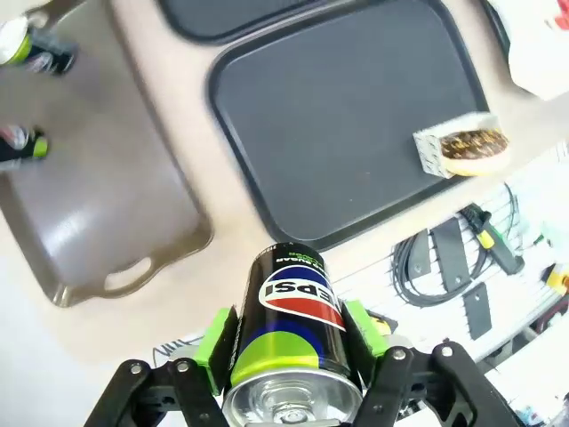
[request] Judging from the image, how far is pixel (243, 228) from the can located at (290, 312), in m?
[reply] It's about 0.268m.
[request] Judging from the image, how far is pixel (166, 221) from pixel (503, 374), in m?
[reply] It's about 0.868m.
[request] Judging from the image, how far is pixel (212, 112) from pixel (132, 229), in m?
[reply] It's about 0.177m.
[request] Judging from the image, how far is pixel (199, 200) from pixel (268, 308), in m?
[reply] It's about 0.266m.
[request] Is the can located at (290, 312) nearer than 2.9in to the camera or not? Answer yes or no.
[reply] No
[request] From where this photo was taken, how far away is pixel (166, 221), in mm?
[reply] 378mm or so.
